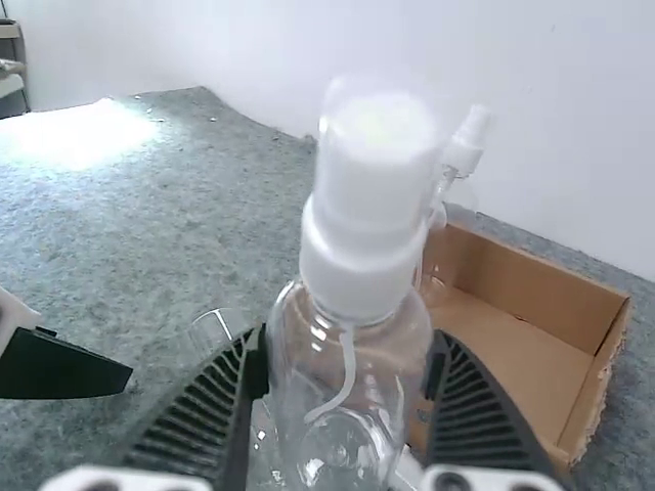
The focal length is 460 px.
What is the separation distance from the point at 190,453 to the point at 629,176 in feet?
1.549

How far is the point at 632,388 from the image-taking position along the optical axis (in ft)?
0.926

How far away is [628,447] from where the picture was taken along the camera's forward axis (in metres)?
0.248

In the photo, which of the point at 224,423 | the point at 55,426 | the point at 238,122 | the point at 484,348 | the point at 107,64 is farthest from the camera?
the point at 107,64

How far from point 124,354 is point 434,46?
0.431 metres

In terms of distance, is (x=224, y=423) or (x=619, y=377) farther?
(x=619, y=377)

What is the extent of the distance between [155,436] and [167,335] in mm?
234

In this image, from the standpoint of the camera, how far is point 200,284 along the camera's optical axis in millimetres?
345

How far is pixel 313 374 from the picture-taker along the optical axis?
0.113m

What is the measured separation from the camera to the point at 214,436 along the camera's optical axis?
0.089 meters

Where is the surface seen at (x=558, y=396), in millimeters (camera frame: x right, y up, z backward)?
(136, -92, -285)

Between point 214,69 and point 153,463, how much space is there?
75.9 cm

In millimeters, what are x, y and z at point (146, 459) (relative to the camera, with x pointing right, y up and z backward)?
(-33, -37, -80)

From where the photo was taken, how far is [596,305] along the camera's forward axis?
305mm

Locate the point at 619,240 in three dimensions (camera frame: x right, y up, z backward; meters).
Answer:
(0.277, 0.006, -0.454)

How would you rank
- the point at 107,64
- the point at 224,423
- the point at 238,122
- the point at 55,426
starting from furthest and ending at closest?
the point at 107,64, the point at 238,122, the point at 55,426, the point at 224,423

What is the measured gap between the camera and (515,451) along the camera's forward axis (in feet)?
0.272

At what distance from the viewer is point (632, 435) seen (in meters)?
0.254

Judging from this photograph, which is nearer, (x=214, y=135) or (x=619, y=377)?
(x=619, y=377)

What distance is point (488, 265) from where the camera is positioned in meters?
0.343

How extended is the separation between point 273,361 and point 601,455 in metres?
0.213

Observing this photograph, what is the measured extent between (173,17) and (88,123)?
0.294 metres

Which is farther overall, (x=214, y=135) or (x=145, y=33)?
(x=145, y=33)
